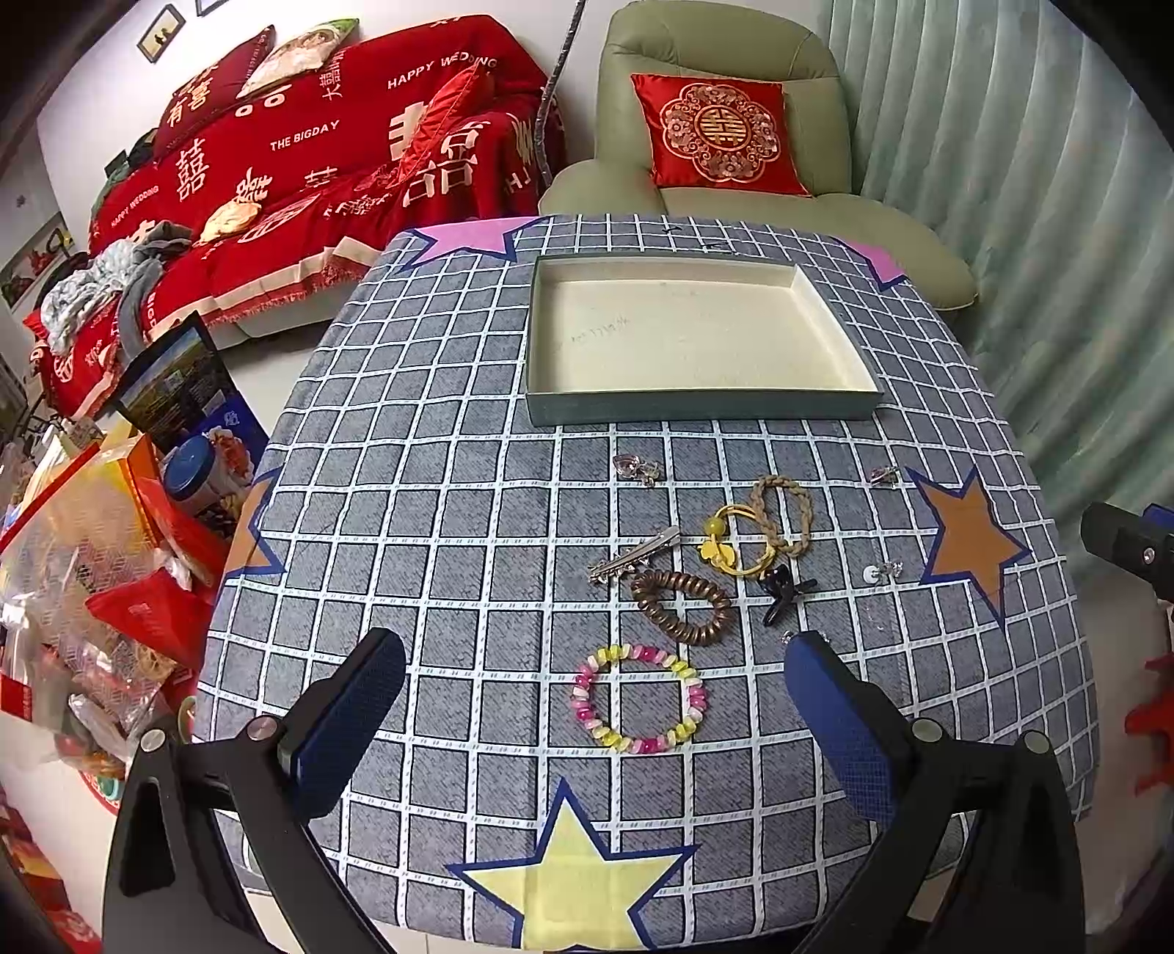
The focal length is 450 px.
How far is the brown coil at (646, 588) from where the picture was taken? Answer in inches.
10.0 in
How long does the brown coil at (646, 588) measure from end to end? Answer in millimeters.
57 mm
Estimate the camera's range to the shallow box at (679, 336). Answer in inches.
15.7 in
